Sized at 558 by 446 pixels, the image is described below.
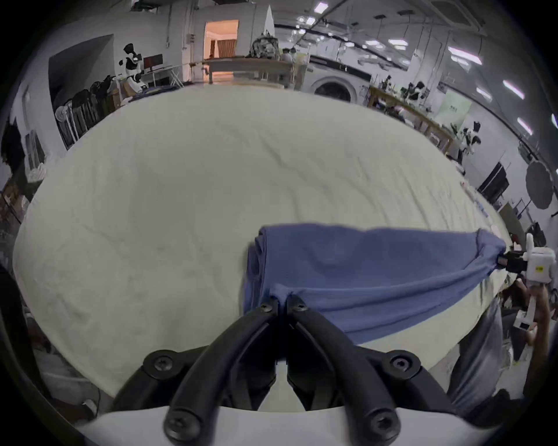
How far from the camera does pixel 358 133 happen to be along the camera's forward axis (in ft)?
1.382

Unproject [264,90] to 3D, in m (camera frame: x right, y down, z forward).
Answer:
(-0.073, -0.645, 0.631)

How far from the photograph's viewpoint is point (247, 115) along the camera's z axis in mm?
364

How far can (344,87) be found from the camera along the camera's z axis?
106.1cm

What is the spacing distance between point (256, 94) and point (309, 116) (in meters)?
0.308

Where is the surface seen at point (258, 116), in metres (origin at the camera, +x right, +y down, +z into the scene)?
(-0.053, -0.275, 0.366)

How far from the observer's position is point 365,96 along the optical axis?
108.5 cm

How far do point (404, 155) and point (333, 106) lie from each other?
1.322 ft

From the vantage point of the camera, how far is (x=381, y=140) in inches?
17.15

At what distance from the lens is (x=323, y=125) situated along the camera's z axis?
39.4 centimetres

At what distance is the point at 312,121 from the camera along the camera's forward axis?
0.400 meters

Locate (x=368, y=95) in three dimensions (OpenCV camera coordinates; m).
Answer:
(0.843, -1.206, 1.109)

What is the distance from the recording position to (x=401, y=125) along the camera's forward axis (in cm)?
77.5

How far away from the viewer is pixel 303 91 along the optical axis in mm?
1119
